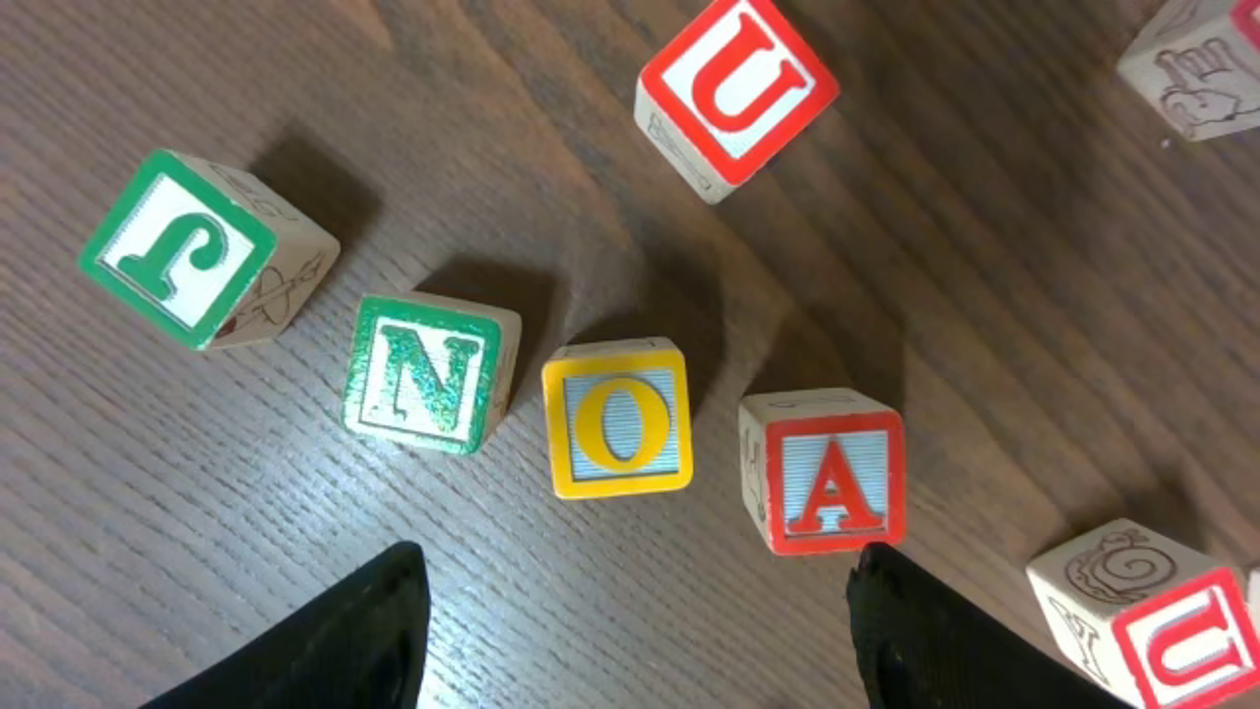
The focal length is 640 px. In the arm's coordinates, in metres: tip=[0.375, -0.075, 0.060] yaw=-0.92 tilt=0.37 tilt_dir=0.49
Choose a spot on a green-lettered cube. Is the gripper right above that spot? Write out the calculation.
Green-lettered cube: at (436, 343)
Spot straight below the gripper: (618, 498)
Error right in the picture ≈ -0.038 m
Error up in the picture ≈ 0.033 m
Picture right, in the arm's axes = (cos(yaw), sin(yaw)) = (cos(-0.92), sin(-0.92)) = (0.606, -0.796)
Picture up, in the arm's axes = (-sin(yaw), cos(yaw)) = (0.796, 0.606)
Move = error right · picture right + error up · picture up = -0.038 · (0.606, -0.796) + 0.033 · (0.796, 0.606) = (0.003, 0.050) m
Goal = tip + move = (0.375, -0.075) + (0.003, 0.050) = (0.378, -0.025) m
Distance to move = √(0.003² + 0.050²) = 0.050 m
Lined up (within 0.02 m)? 0.050 ≥ 0.02, so no
